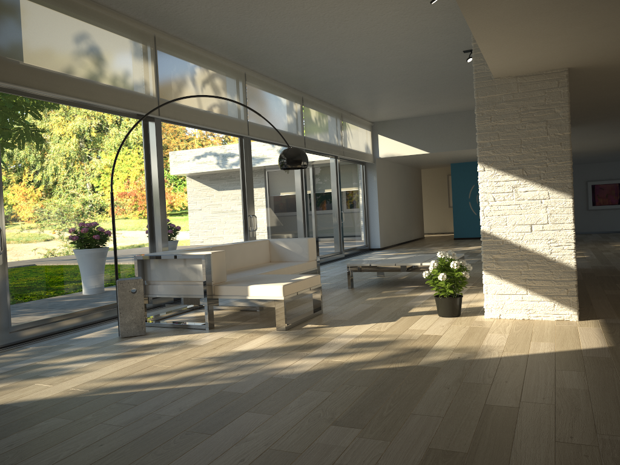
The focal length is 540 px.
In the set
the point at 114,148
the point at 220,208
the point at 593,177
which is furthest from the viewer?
the point at 593,177

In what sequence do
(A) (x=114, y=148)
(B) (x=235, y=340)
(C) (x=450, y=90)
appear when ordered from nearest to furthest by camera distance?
(B) (x=235, y=340), (A) (x=114, y=148), (C) (x=450, y=90)

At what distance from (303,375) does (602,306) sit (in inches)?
120

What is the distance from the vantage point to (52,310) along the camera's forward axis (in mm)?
4717

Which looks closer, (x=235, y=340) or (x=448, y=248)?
(x=235, y=340)

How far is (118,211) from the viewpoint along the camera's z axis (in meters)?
5.48

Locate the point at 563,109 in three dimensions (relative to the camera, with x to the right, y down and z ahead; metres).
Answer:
(1.95, -0.90, 4.13)

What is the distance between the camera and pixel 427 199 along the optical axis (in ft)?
64.2

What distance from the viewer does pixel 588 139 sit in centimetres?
902

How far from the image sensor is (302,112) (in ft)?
30.3

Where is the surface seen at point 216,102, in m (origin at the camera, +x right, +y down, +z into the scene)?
(-1.20, -1.58, 6.88)

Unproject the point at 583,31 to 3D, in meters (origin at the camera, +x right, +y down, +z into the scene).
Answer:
(1.65, -1.18, 3.25)

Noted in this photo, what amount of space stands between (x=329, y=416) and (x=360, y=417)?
5.7 inches

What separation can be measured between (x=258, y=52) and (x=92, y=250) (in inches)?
131

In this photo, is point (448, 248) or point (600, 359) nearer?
point (600, 359)

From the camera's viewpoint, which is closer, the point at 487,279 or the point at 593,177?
the point at 487,279

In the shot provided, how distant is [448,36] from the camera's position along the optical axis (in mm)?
6660

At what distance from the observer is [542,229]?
13.9 feet

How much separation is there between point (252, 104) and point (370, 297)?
348 cm

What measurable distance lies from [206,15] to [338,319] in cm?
339

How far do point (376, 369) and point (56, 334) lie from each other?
2977mm

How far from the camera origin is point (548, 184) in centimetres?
420

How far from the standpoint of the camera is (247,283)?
4.59 meters
